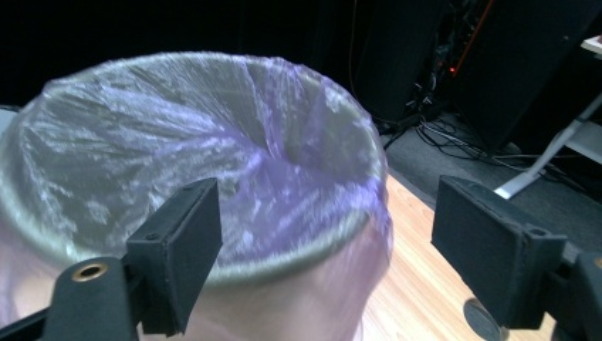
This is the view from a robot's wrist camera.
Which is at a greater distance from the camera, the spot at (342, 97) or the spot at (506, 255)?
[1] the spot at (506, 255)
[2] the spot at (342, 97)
2
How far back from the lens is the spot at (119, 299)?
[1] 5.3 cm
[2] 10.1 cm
1
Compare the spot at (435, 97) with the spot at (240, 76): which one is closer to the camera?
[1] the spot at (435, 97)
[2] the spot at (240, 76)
2
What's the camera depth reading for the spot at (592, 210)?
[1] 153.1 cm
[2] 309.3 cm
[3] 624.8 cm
1
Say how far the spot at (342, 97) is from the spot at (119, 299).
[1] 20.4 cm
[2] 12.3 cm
1
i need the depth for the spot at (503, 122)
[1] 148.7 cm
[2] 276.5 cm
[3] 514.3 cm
1
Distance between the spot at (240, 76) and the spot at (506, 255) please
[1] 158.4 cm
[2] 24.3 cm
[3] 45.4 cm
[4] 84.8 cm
2
